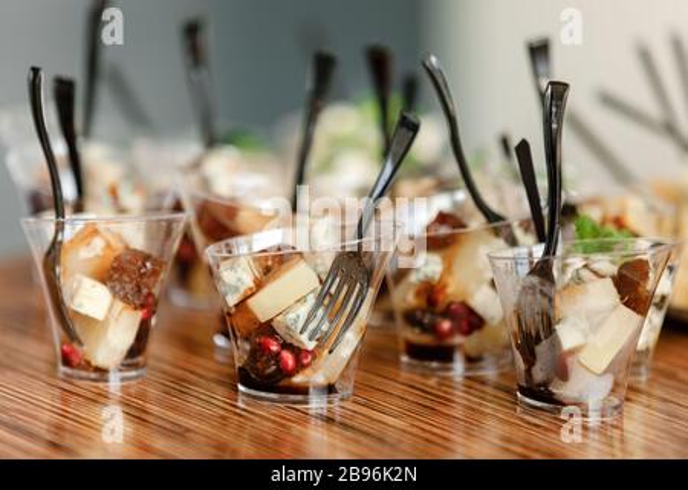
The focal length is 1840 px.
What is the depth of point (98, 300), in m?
0.595
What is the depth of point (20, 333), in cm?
68.3
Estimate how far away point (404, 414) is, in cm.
56.9
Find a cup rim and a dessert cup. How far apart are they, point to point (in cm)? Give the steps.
Cup rim: pixel (318, 250), depth ~ 56.7 cm
Dessert cup: pixel (283, 308), depth ~ 56.6 cm
Gap in the image plane ~ 2.1 cm
Depth gap = 56.7 - 56.6 = 0.1 cm
Straight-line distance = sqrt(gap in the image plane**2 + depth gap**2) = sqrt(2.1**2 + 0.1**2) = 2.1 cm
